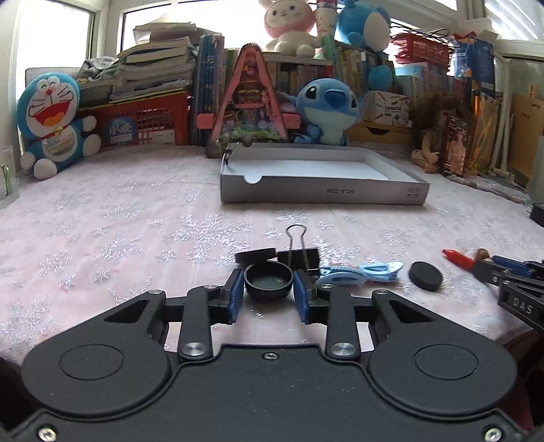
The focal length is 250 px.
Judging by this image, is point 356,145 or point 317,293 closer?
point 317,293

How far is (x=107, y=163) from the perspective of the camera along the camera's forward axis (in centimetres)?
46.0

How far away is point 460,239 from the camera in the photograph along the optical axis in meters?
0.26

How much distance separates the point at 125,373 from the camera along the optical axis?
4.4cm

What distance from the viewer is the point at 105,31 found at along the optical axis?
0.59 meters

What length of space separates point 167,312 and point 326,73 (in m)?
0.67

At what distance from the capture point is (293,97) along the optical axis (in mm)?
559

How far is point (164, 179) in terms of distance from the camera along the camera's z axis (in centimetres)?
37.4

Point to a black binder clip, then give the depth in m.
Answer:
(298, 255), 0.194 m

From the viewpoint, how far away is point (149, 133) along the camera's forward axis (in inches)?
22.40

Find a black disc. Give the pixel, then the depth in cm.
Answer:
(426, 275), 18.4 cm

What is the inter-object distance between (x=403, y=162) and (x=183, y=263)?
0.60 metres

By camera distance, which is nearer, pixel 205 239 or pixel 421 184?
pixel 205 239

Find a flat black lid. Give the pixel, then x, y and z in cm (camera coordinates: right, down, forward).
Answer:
[256,256], at (-1.1, 3.2, 19.2)

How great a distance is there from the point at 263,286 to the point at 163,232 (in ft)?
0.42

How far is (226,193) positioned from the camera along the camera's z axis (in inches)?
11.86

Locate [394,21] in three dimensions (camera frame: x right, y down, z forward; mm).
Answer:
(452, -707, 643)

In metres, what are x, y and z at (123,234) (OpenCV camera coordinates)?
(-0.151, 0.020, 0.229)

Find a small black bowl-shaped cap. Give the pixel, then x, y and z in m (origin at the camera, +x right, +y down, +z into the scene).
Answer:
[268,281], at (-0.002, 0.046, 0.170)

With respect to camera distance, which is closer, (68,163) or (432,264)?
(432,264)

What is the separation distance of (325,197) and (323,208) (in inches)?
0.71
